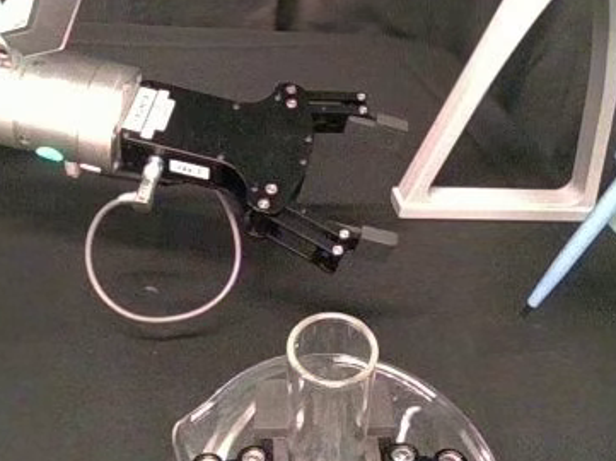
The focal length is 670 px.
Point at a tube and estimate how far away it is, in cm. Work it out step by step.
Location: (330, 347)
Opposite edges: (290, 425), (367, 425)
Apparent span = 367 - 290 = 77 px
Physical span ~ 1.6 cm
Depth = focal length * physical span / apparent span = 670 * 1.6 / 77 = 13.9 cm
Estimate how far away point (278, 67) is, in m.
0.700
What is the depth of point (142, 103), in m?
0.352
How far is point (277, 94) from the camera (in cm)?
37.3
